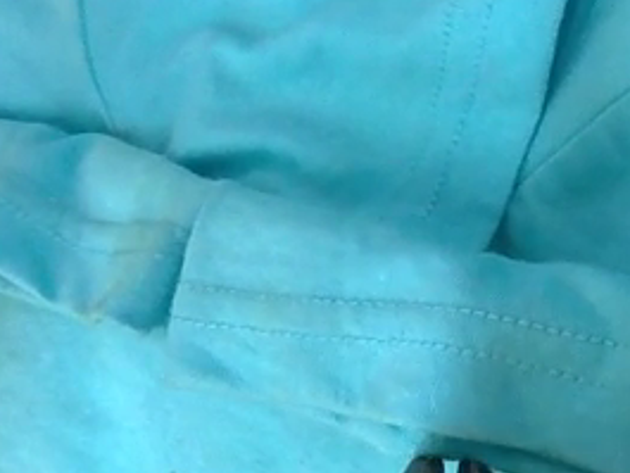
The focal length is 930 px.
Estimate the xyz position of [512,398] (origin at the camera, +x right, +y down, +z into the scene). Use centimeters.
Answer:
(2.9, 2.4, 13.6)

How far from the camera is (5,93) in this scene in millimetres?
223

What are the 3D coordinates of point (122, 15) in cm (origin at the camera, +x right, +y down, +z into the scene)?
(-3.9, -4.5, 20.7)

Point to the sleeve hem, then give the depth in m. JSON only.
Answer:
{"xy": [445, 341], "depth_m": 0.139}

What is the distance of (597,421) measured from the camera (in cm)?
13.3

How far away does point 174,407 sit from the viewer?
0.202 metres

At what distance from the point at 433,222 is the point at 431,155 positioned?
0.012 metres

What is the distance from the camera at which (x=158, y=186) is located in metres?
0.182

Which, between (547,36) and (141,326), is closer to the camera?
(547,36)

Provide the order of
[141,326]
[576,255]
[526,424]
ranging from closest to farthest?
[526,424], [576,255], [141,326]

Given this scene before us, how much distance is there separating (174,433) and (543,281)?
9.8cm

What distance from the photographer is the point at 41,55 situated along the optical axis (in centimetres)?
21.8

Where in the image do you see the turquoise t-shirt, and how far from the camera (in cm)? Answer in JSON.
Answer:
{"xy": [284, 62], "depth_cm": 18.3}

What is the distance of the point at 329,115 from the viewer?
17.8cm

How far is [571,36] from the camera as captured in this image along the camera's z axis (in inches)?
6.13

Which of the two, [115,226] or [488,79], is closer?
[488,79]

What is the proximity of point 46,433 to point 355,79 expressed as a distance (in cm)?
11.0

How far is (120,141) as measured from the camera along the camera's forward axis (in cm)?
19.5

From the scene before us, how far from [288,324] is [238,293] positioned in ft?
0.036
